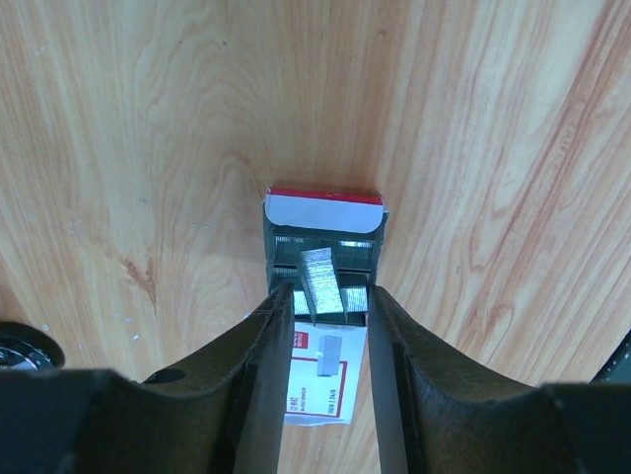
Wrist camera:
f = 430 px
In the depth comparison of pixel [561, 266] and pixel [362, 202], the closer one is pixel [362, 202].
Between pixel [575, 206] and the small red-and-white box at pixel [322, 212], the distance is 0.087 metres.
In the depth comparison of pixel [400, 121] and pixel [223, 246], the closer one is pixel [400, 121].
Relative to the camera, the small red-and-white box at pixel [322, 212] sits at a depth of 0.136 metres.
From the lens, pixel [405, 118] is about 0.129 metres away.
The range from the camera to pixel [575, 206] is 0.141 metres.
Pixel [405, 118] and pixel [392, 207] sit about 0.031 metres from each other.
Judging by eye, pixel [392, 207] is 0.147 metres from the camera.
